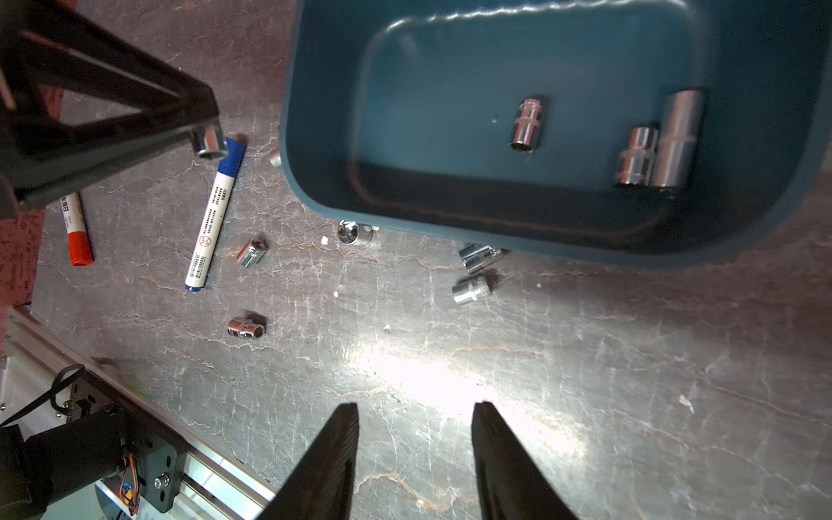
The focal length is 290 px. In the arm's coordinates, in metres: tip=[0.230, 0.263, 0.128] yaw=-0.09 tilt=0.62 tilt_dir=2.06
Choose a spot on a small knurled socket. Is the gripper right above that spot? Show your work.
Small knurled socket: pixel (244, 327)
Where the gripper would land: (473, 340)
Error right in the image ≈ -0.200 m
Error up in the image ≈ -0.004 m
Image right, in the arm's axes = (cos(yaw), sin(yaw)) = (cos(-0.09), sin(-0.09)) = (0.996, -0.090)
Image up, in the arm's axes = (-sin(yaw), cos(yaw)) = (0.090, 0.996)
Move = error right × image right + error up × image up = -0.200 × (0.996, -0.090) + (-0.004) × (0.090, 0.996) = (-0.200, 0.014) m
Goal = tip + move = (0.230, 0.263) + (-0.200, 0.014) = (0.030, 0.277) m
Length of the move = √((-0.200)² + 0.014²) = 0.200 m
Lined up (within 0.02 m)? 0.200 ≥ 0.02, so no
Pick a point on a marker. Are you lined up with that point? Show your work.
Marker: pixel (235, 152)
Where the gripper would land: (473, 340)
Error right in the image ≈ -0.219 m
Error up in the image ≈ 0.147 m
Image right, in the arm's axes = (cos(yaw), sin(yaw)) = (cos(-0.09), sin(-0.09)) = (0.996, -0.090)
Image up, in the arm's axes = (-sin(yaw), cos(yaw)) = (0.090, 0.996)
Move = error right × image right + error up × image up = -0.219 × (0.996, -0.090) + 0.147 × (0.090, 0.996) = (-0.205, 0.166) m
Goal = tip + move = (0.230, 0.263) + (-0.205, 0.166) = (0.025, 0.429) m
Length of the move = √((-0.205)² + 0.166²) = 0.264 m
Lined up (within 0.02 m)? 0.264 ≥ 0.02, so no
